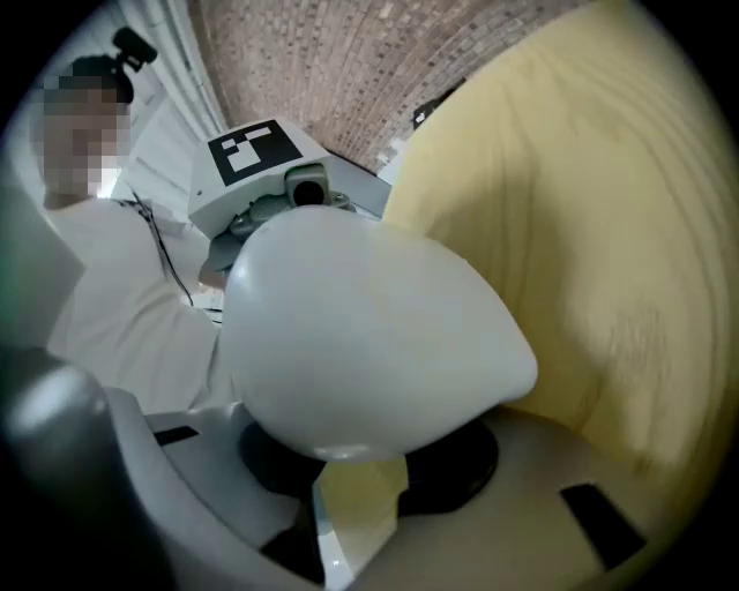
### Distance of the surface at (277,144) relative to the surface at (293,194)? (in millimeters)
49 millimeters

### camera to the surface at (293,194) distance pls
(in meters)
0.096 meters

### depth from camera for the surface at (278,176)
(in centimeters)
9.0 centimeters

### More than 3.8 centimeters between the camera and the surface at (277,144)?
yes

